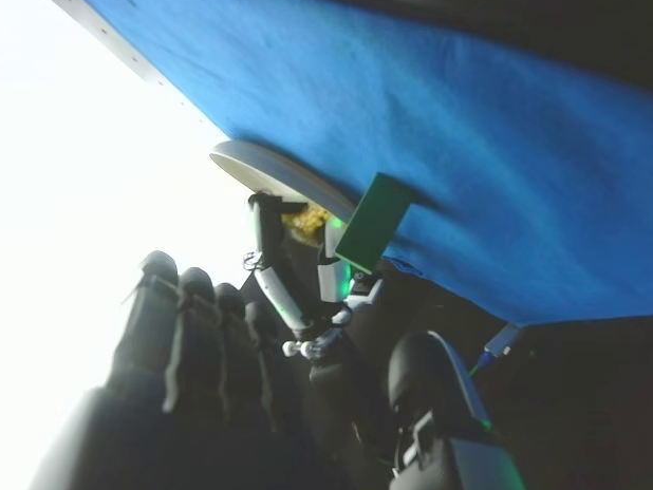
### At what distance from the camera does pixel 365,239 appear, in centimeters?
Maybe 19.7 cm.

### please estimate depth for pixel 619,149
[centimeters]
Depth: 8.8 cm.

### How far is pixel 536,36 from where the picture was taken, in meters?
It's about 0.078 m away.

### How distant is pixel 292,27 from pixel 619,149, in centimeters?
My estimate is 9.7 cm.

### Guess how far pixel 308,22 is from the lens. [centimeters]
The camera is 10.9 cm from pixel 308,22.

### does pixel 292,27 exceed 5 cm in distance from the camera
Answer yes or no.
Yes.

